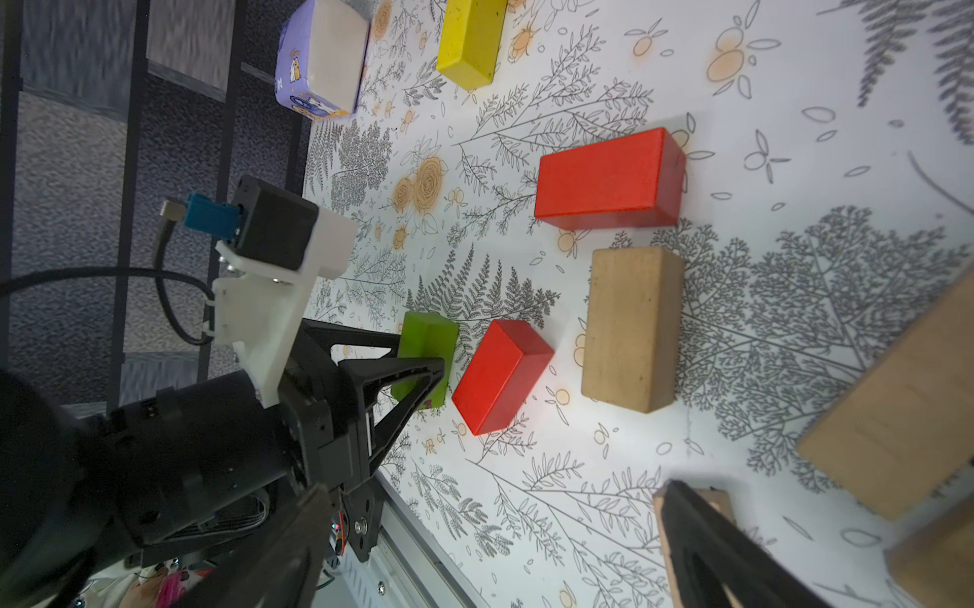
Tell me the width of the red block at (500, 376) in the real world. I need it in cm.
Approximately 3.8 centimetres.

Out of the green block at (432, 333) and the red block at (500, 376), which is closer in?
The red block is closer.

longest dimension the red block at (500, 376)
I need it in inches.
I'd put the red block at (500, 376) at 2.5 inches.

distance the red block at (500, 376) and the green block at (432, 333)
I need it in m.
About 0.072 metres apart.

